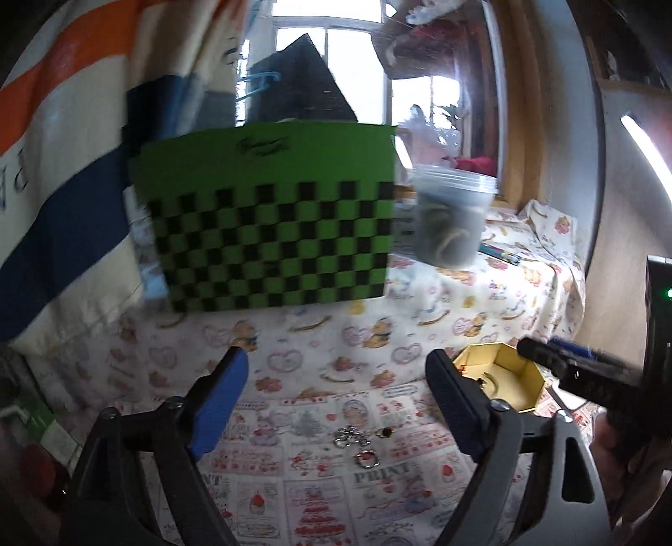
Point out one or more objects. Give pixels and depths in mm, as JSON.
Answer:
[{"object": "printed cloth", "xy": [302, 496], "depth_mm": 165}]

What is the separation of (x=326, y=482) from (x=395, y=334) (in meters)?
0.164

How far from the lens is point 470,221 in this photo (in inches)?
9.17

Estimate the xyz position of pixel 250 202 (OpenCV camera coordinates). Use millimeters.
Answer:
(-53, -49, 151)

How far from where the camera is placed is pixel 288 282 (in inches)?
7.25

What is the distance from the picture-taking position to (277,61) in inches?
18.01

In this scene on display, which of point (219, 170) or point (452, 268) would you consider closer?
point (219, 170)

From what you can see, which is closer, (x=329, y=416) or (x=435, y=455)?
(x=435, y=455)

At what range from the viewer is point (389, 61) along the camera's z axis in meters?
1.078

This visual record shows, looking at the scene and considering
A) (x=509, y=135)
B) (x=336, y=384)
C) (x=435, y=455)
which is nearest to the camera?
(x=435, y=455)

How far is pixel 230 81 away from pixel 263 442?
1.223 feet

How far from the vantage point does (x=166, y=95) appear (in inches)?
4.94

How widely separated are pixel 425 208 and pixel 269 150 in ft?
0.567

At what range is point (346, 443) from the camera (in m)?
0.221

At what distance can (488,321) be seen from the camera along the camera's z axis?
28.2 cm

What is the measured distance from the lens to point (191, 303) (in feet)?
0.581

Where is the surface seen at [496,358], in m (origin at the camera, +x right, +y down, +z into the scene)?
(0.227, 0.109, 0.297)

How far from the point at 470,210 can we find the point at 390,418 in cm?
23.3
